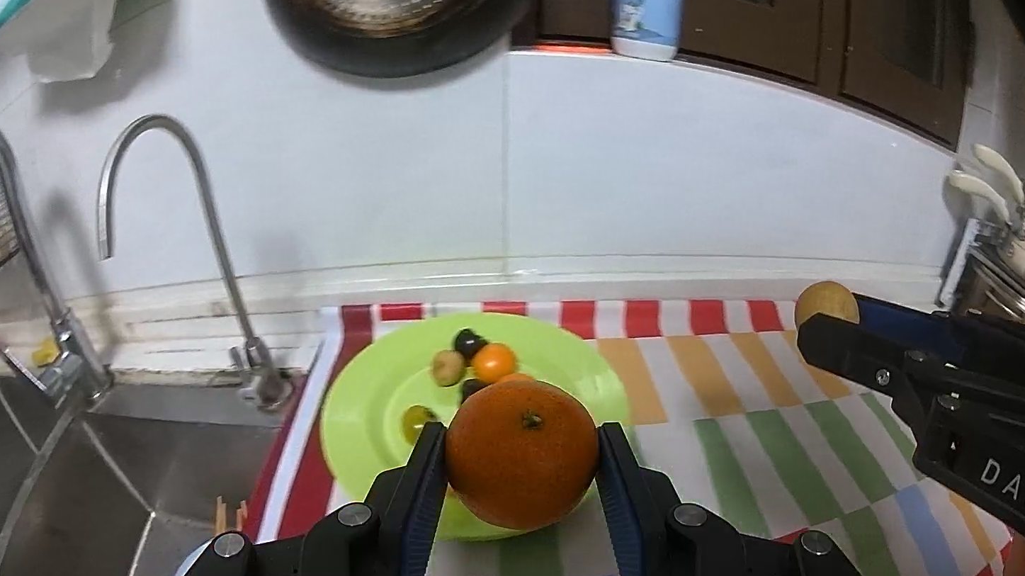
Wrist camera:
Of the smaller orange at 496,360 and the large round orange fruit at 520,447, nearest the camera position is the large round orange fruit.
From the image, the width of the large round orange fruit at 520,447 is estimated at 3.7 centimetres.
